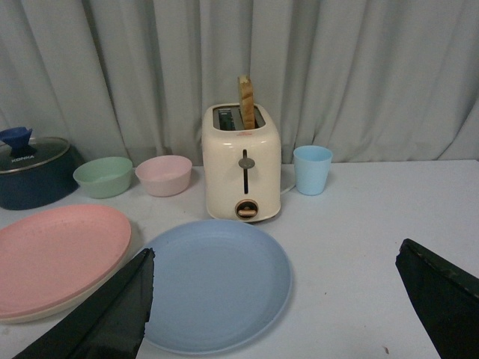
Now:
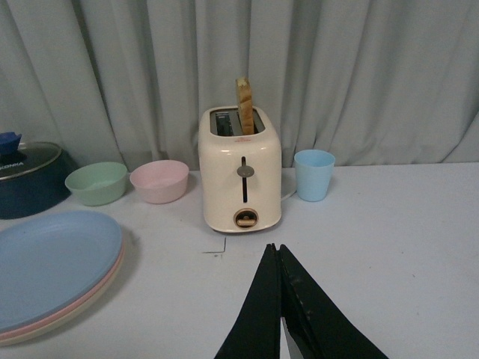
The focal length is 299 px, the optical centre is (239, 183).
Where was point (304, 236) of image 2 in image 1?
[303, 227]
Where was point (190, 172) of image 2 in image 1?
[193, 167]
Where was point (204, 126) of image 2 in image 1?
[207, 121]
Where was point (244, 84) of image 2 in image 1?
[245, 81]
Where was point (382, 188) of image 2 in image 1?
[378, 184]
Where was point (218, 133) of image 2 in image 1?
[221, 128]
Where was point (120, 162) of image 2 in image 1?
[126, 157]
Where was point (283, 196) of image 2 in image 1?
[282, 190]
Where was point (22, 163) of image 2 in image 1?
[32, 156]
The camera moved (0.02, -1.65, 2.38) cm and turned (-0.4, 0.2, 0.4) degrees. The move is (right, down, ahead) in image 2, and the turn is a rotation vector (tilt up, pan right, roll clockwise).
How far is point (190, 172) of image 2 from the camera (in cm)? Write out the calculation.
Same point in image 1: (193, 167)
Lens distortion: small
Corrected for the turn = (193, 167) rotated by (0.4, -0.2, -0.4) degrees = (192, 165)
Shift in y = 165 − 172 = -7 px, too small to triangulate
Depth by eye ≈ 71.0 cm
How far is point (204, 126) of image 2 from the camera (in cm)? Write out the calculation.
Same point in image 1: (207, 121)
Lens distortion: small
Corrected for the turn = (207, 121) rotated by (0.4, -0.2, -0.4) degrees = (205, 119)
Shift in y = 119 − 126 = -7 px, too small to triangulate
Depth by eye ≈ 51.8 cm
